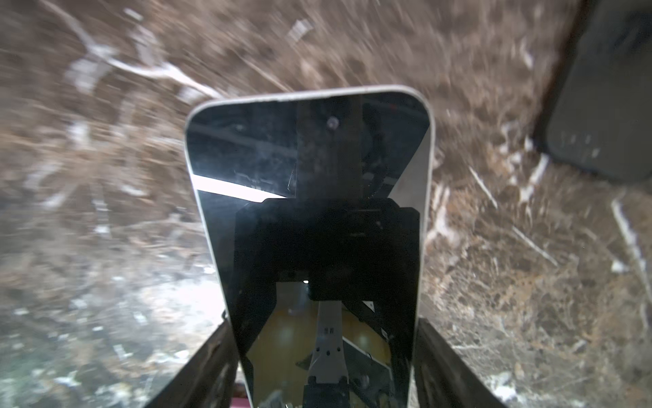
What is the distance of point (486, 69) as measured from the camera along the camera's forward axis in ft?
0.463

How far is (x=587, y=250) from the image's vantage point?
150 millimetres

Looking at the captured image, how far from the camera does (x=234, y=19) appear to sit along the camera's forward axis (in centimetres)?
13.9

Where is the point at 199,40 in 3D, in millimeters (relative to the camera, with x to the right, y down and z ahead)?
(-78, -93, 140)

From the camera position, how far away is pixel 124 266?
5.91 inches

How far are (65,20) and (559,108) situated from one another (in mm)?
302

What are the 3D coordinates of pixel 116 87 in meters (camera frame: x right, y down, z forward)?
(-0.131, -0.067, 0.142)

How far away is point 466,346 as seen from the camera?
0.154m

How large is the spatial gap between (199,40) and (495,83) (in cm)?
18.5

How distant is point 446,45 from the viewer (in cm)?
14.0

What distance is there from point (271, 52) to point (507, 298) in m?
0.214

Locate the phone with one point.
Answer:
(310, 159)

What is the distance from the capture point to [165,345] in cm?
15.4

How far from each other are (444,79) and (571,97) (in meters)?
0.072

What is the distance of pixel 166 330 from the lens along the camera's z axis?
15.3cm
